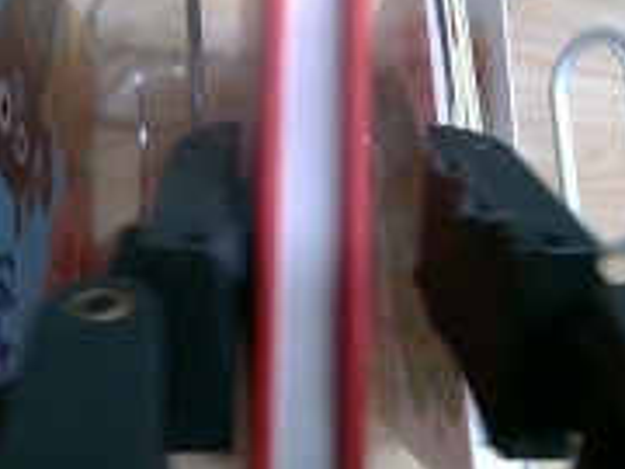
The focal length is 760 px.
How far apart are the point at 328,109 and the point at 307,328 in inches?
1.02

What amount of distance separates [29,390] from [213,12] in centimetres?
29.6

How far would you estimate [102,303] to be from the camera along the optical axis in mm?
75

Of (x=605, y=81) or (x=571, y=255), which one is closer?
(x=571, y=255)

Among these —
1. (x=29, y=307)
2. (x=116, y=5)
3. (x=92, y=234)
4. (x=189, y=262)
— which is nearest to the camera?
(x=189, y=262)

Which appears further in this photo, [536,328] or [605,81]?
[605,81]

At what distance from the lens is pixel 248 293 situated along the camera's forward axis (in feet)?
0.285

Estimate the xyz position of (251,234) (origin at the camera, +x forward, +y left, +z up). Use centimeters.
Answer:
(8.9, 0.7, 0.0)

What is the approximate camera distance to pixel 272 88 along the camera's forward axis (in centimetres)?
8.8

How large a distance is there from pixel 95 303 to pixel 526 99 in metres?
0.368

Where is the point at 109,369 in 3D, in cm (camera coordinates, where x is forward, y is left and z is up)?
(6.5, 1.7, -1.2)

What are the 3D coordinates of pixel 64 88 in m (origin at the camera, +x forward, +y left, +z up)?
(0.245, 0.083, 0.049)

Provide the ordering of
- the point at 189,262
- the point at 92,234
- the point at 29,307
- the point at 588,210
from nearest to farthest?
the point at 189,262, the point at 29,307, the point at 92,234, the point at 588,210

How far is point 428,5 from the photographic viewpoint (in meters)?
0.226

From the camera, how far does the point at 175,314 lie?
8.0 centimetres

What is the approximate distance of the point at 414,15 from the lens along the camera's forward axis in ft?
0.775

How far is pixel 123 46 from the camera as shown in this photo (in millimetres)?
311

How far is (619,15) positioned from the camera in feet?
1.498

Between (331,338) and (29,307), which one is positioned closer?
(331,338)

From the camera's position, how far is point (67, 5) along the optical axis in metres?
0.250

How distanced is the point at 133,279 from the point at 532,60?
37.8 centimetres

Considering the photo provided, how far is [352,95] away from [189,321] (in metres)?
0.034

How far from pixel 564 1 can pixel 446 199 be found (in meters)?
0.383
